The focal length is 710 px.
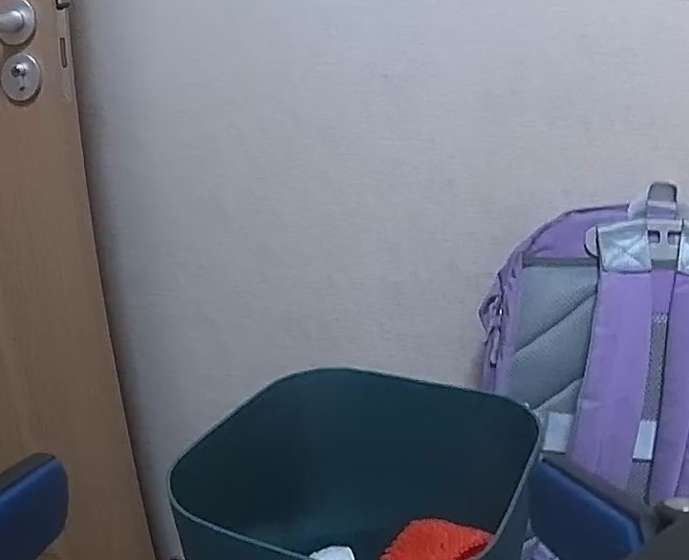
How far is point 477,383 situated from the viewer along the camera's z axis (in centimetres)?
83.1

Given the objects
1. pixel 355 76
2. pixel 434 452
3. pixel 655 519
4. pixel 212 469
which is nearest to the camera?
pixel 655 519

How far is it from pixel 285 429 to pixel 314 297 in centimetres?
30.6

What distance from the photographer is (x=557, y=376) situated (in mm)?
645

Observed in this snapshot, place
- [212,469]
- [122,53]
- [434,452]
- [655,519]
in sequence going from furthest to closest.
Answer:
[122,53] → [434,452] → [212,469] → [655,519]

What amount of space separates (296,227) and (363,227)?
0.271 ft

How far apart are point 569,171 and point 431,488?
35.9 centimetres

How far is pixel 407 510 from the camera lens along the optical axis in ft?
1.959

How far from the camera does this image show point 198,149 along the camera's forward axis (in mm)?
844

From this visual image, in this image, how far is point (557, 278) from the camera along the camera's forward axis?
0.655 metres

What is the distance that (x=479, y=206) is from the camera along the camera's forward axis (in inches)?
29.97

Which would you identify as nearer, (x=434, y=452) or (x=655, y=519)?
(x=655, y=519)

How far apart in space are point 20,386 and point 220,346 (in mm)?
274

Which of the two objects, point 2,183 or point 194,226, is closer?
point 2,183

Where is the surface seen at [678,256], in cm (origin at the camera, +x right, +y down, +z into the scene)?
(31.1, -2.3, 61.0)

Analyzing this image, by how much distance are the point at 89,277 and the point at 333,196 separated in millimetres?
302

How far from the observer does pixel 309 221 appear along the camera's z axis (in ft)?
2.729

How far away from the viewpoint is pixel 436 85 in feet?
2.400

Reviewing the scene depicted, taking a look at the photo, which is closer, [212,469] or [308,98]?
[212,469]

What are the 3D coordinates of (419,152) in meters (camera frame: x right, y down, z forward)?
(0.081, -0.138, 0.763)

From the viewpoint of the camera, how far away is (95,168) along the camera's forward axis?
89.9 centimetres

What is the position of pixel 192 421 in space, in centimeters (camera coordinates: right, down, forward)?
(-21.8, 20.4, 99.2)

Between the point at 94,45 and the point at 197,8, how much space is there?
160 millimetres
